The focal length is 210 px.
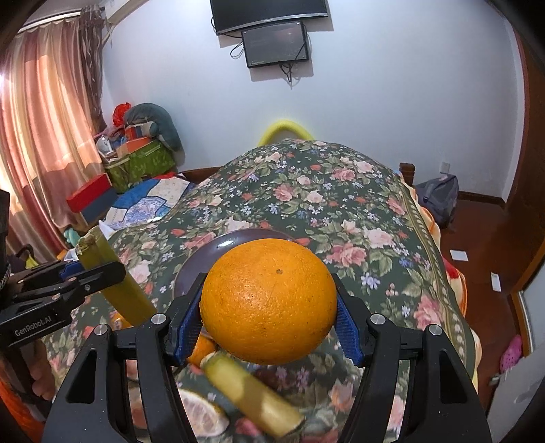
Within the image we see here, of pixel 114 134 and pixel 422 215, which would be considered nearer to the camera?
pixel 422 215

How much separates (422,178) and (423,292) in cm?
148.3

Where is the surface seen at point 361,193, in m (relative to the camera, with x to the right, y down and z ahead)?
(0.213, -0.074, 0.434)

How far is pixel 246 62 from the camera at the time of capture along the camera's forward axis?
108.2 centimetres

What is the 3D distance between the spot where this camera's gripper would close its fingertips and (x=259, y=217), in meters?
0.282

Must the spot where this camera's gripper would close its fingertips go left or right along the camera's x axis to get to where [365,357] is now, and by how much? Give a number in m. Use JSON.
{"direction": "right", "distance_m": 0.033}

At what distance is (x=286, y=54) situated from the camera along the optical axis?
3.079ft

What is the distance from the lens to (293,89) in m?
1.148

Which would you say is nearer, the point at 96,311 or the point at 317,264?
the point at 317,264

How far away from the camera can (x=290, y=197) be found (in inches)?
17.85

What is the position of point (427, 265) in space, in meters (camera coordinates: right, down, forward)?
(0.256, 0.062, 0.258)

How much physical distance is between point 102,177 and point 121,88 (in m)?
1.216

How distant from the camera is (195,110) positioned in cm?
137.8

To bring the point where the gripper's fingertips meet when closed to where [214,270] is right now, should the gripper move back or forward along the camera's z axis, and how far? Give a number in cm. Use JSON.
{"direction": "back", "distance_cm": 3.6}

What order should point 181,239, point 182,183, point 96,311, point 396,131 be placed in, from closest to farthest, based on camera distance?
point 96,311
point 181,239
point 182,183
point 396,131

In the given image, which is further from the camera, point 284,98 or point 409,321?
point 284,98

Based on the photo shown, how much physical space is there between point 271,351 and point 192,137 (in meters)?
1.757

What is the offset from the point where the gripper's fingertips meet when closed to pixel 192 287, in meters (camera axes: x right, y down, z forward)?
(-0.038, -0.006, -0.031)

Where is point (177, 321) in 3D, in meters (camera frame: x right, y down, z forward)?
(-0.035, 0.037, 0.072)

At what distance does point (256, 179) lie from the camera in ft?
1.690

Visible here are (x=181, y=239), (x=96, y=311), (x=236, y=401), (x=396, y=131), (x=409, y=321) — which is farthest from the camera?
(x=396, y=131)

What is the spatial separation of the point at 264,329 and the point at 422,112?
158.3 centimetres

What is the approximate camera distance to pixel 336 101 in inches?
44.22

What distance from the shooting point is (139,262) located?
32.2 cm

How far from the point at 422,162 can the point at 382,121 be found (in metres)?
0.444

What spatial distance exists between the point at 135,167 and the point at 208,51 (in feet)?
3.287

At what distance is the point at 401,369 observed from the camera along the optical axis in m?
0.157
